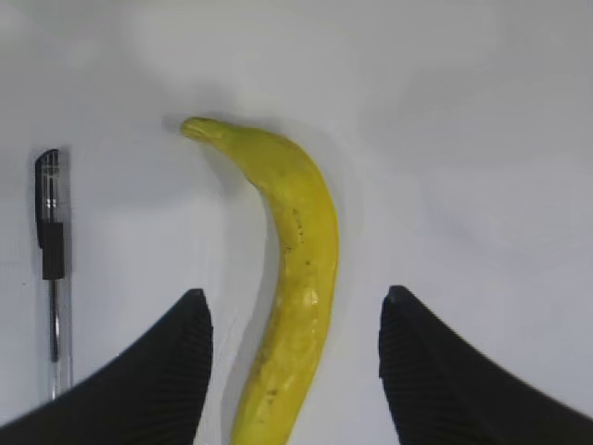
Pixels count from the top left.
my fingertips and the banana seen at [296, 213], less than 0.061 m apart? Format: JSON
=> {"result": false}
